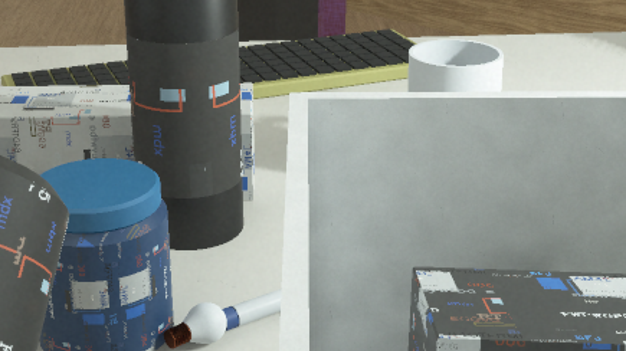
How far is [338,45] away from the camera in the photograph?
1.133m

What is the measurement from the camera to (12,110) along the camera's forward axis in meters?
0.796

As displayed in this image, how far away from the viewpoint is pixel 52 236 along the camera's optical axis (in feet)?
1.161

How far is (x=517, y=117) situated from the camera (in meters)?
0.532

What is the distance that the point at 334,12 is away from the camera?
9.215ft

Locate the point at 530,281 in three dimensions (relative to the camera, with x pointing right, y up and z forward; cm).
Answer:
(9.3, -4.5, 46.0)

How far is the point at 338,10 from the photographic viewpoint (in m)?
2.808

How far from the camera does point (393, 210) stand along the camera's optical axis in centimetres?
55.3

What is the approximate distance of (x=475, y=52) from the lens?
0.837 m

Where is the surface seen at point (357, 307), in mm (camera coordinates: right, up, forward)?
(24, -70, 576)

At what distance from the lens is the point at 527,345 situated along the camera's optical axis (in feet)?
1.277
